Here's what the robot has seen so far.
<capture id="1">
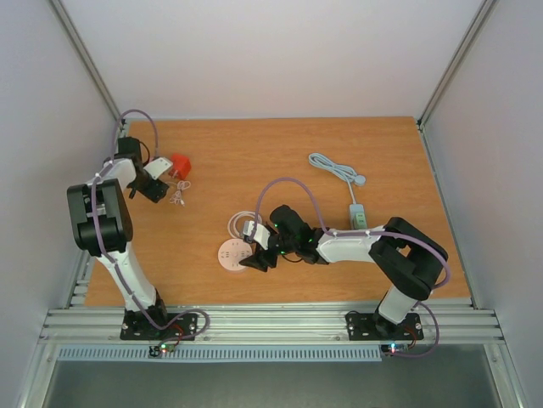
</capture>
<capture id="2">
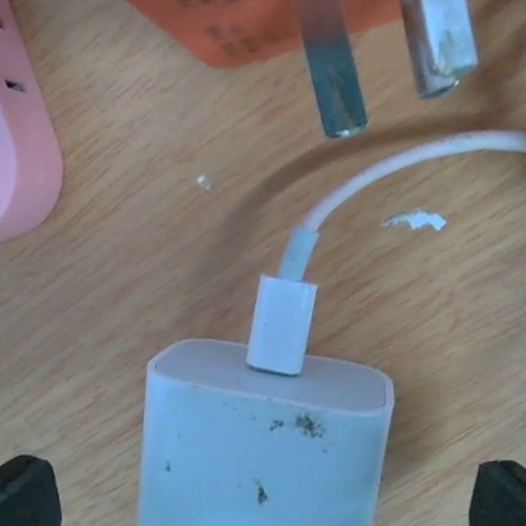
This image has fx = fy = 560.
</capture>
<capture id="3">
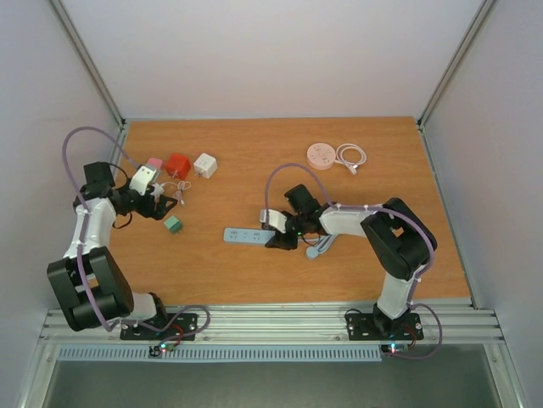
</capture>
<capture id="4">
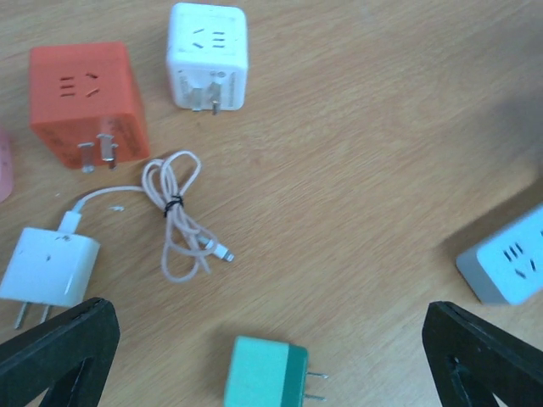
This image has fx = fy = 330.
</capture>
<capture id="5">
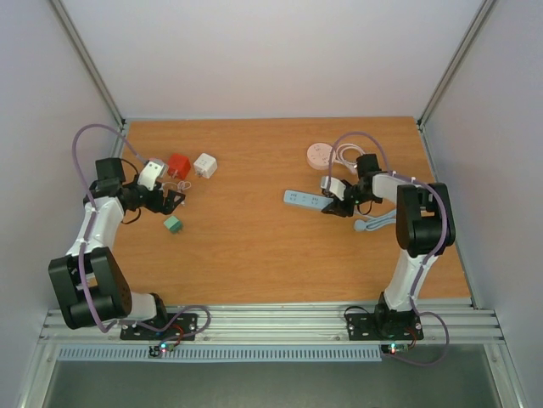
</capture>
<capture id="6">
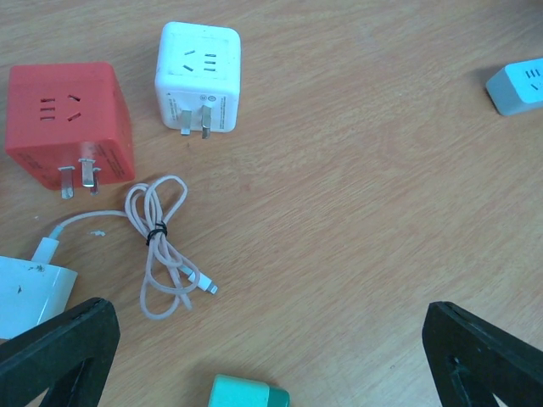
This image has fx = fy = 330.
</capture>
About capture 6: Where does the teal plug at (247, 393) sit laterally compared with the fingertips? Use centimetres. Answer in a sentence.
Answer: The lateral shift required before the jaws line up with the teal plug at (247, 393) is 1.3 centimetres left.
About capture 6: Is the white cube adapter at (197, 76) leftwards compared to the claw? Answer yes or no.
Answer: yes
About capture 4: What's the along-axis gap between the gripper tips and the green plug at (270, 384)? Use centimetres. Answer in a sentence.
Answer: Along where the gripper points, the separation between its tips and the green plug at (270, 384) is 5.1 centimetres.
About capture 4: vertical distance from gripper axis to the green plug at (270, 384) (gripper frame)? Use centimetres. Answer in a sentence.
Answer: In the eye-in-hand camera, the up/down gap between the gripper's aim and the green plug at (270, 384) is 10.3 centimetres down.
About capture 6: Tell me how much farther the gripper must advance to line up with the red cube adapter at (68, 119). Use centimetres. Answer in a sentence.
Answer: Ignoring sideways offset, the red cube adapter at (68, 119) is ahead of the fingertips along the tool axis by 12.1 centimetres.
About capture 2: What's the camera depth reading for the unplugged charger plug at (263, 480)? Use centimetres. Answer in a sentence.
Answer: The camera depth at the unplugged charger plug at (263, 480) is 9.0 centimetres.
